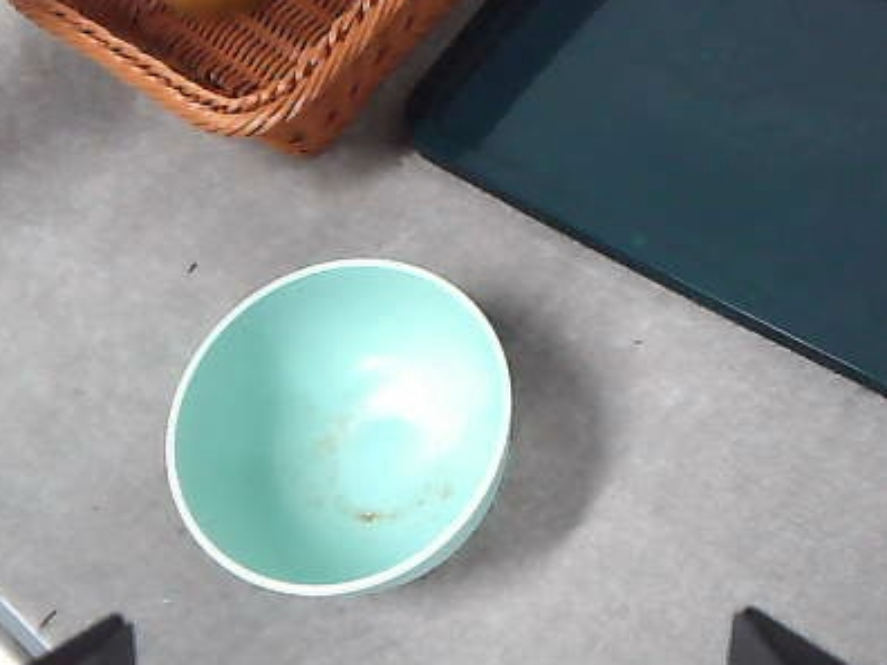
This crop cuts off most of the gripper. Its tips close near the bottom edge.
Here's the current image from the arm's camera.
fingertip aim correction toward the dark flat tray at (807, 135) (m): right 0.144, up 0.027
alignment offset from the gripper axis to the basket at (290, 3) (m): left 0.067, up 0.075
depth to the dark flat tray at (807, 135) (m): 0.389
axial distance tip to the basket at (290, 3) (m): 0.411
